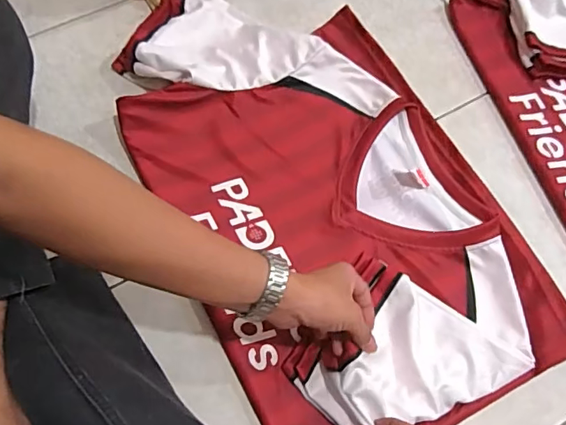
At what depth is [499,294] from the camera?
58.6 centimetres

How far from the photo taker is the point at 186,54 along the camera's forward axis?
71.1cm

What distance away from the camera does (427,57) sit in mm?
761

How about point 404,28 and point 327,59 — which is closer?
point 327,59

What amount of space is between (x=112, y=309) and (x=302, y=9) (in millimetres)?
525

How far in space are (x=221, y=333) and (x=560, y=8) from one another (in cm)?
66.0

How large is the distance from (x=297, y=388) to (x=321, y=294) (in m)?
0.14

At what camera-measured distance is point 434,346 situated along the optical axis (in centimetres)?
55.2

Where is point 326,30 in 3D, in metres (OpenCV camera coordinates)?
(0.063, -0.260, 0.751)

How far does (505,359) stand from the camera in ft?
1.80

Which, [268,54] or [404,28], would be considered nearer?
[268,54]

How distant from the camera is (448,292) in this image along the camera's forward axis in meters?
0.60

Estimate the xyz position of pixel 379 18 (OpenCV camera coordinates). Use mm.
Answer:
(145, -290, 783)

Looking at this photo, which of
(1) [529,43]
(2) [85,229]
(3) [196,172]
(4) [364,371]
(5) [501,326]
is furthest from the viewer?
(1) [529,43]

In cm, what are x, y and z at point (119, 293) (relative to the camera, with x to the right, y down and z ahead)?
(-19.2, 9.5, 58.6)

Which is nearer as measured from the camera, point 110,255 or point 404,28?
point 110,255

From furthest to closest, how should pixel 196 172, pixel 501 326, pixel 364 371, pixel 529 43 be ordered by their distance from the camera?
pixel 529 43, pixel 196 172, pixel 501 326, pixel 364 371

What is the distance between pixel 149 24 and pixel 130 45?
0.05 metres

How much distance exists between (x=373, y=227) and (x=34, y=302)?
1.300 ft

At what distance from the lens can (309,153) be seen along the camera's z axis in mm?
673

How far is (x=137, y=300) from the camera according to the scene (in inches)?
22.91

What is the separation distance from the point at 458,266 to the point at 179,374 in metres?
0.35

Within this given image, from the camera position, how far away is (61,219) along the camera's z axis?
0.35m
